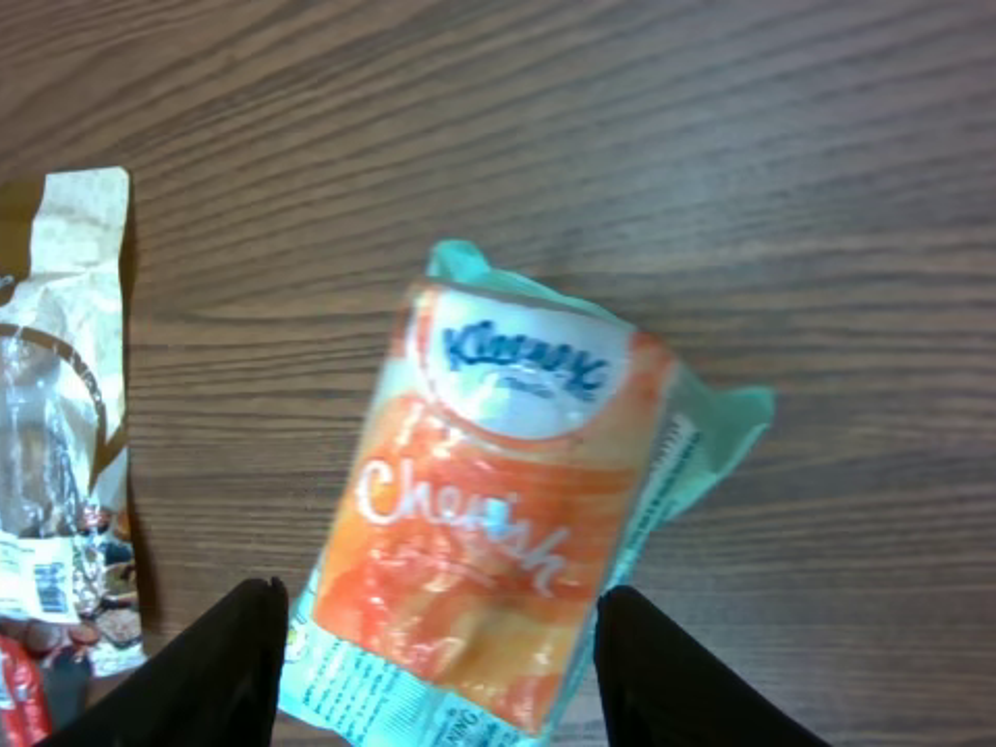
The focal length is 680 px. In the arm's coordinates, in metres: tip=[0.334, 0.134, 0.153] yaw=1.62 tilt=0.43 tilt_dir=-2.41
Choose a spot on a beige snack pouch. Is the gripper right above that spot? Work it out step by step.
Beige snack pouch: at (5, 584)
Going straight down, the gripper lands at: (490, 543)
Offset right in the image ≈ -0.247 m
Offset up in the image ≈ -0.084 m
Image right, in the arm's axes = (cos(yaw), sin(yaw)) = (cos(1.62), sin(1.62)) = (-0.049, 0.999)
Image up, in the arm's axes = (-sin(yaw), cos(yaw)) = (-0.999, -0.049)
Move = offset right * image right + offset up * image up = -0.247 * (-0.049, 0.999) + (-0.084) * (-0.999, -0.049) = (0.096, -0.243) m
Goal = tip + move = (0.334, 0.134) + (0.096, -0.243) = (0.430, -0.109) m
Distance to move = sqrt(0.096^2 + (-0.243)^2) = 0.261 m
Lined up (within 0.02 m)? 0.261 >= 0.02, so no
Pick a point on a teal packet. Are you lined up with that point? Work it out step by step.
Teal packet: at (548, 438)
Going straight down, the gripper lands at: (490, 543)
Offset right in the image ≈ 0.010 m
Offset up in the image ≈ 0.021 m
Image right, in the arm's axes = (cos(yaw), sin(yaw)) = (cos(1.62), sin(1.62)) = (-0.049, 0.999)
Image up, in the arm's axes = (-sin(yaw), cos(yaw)) = (-0.999, -0.049)
Move = offset right * image right + offset up * image up = 0.010 * (-0.049, 0.999) + 0.021 * (-0.999, -0.049) = (-0.021, 0.009) m
Goal = tip + move = (0.334, 0.134) + (-0.021, 0.009) = (0.313, 0.143) m
Distance to move = sqrt((-0.021)^2 + 0.009^2) = 0.023 m
Lined up (within 0.02 m)? 0.023 >= 0.02, so no
